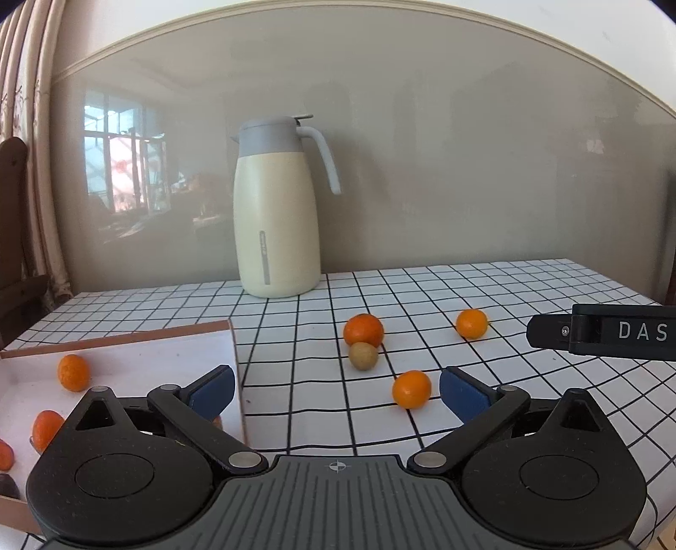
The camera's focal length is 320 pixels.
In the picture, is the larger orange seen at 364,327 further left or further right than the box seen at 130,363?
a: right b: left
a
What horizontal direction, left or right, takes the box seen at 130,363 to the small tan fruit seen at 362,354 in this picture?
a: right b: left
a
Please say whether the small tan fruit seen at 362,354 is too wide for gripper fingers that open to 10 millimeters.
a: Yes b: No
a
